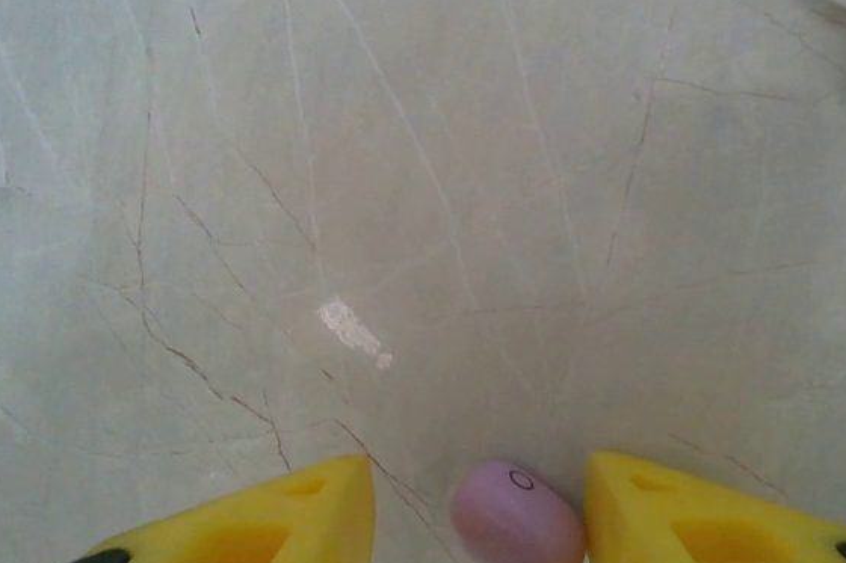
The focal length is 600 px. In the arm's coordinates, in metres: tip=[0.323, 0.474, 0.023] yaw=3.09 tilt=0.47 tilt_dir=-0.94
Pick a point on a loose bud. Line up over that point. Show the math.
Loose bud: pixel (515, 529)
Spot straight below the gripper: (477, 483)
Gap right in the image ≈ 0.006 m
Gap up in the image ≈ -0.005 m
Image right, in the arm's axes = (cos(yaw), sin(yaw)) = (cos(3.09), sin(3.09)) = (-0.999, 0.052)
Image up, in the arm's axes = (-sin(yaw), cos(yaw)) = (-0.052, -0.999)
Move = gap right * image right + gap up * image up = 0.006 * (-0.999, 0.052) + (-0.005) * (-0.052, -0.999) = (-0.006, 0.005) m
New position = tip + move = (0.323, 0.474) + (-0.006, 0.005) = (0.317, 0.479) m
Length of the move = sqrt((-0.006)^2 + 0.005^2) = 0.008 m
Lined up before the move (within 0.02 m)? 0.008 < 0.02, so yes
